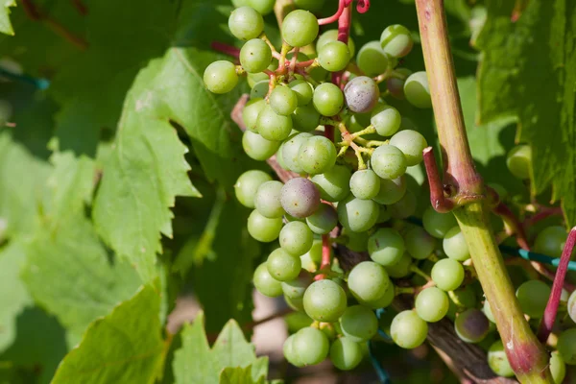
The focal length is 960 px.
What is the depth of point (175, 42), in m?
0.381
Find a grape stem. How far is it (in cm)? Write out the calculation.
Position in the image: (557, 288)
Endpoints: (541, 341), (574, 227)
Size in the image = √((574 − 541)² + (341 − 227)²) = 119 px
Actual size ≈ 3.5 cm
Distance from the camera = focal length × actual size ÷ size in the image = 960 × 3.5 ÷ 119 = 28.2 cm
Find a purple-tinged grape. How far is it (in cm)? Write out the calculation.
Position in the image: (300, 197)
Endpoints: (291, 179), (308, 215)
Size in the image = √((308 − 291)² + (215 − 179)²) = 40 px
Actual size ≈ 1.2 cm
Distance from the camera = focal length × actual size ÷ size in the image = 960 × 1.2 ÷ 40 = 28.8 cm
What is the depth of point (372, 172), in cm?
28.2
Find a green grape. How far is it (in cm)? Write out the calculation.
Position in the image: (368, 281)
Endpoints: (353, 296), (383, 267)
Size in the image = √((383 − 353)² + (296 − 267)²) = 42 px
Actual size ≈ 1.3 cm
Distance from the camera = focal length × actual size ÷ size in the image = 960 × 1.3 ÷ 42 = 29.7 cm
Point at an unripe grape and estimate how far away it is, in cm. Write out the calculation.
Position in the image: (324, 300)
Endpoints: (313, 282), (336, 320)
Size in the image = √((336 − 313)² + (320 − 282)²) = 44 px
Actual size ≈ 1.3 cm
Distance from the camera = focal length × actual size ÷ size in the image = 960 × 1.3 ÷ 44 = 28.4 cm
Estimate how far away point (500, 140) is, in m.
0.382
